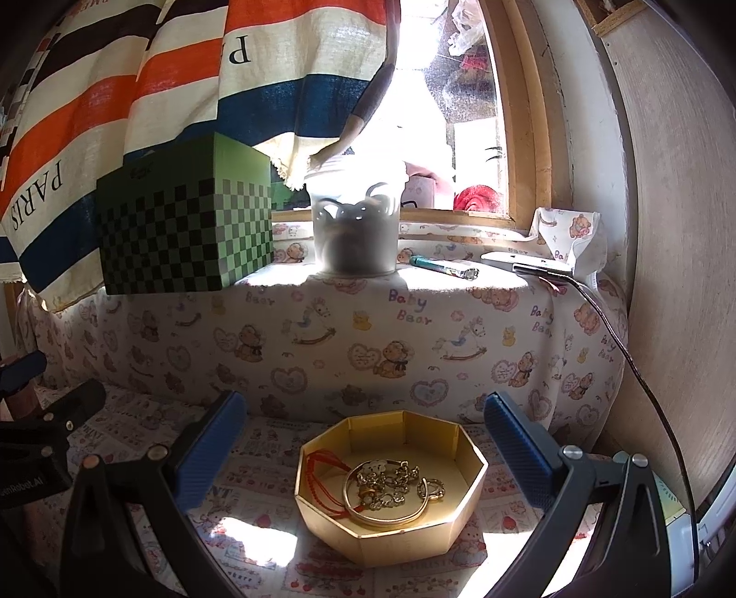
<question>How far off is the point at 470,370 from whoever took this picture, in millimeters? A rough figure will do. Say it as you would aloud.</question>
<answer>two hundred thirty-nine millimetres</answer>
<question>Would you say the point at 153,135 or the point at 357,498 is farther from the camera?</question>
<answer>the point at 153,135</answer>
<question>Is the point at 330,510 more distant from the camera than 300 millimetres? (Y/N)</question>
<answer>N</answer>
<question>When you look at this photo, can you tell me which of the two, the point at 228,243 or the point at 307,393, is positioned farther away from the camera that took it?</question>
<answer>the point at 307,393</answer>
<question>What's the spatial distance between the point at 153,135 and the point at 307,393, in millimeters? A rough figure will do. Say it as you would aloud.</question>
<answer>three hundred seventy-eight millimetres</answer>
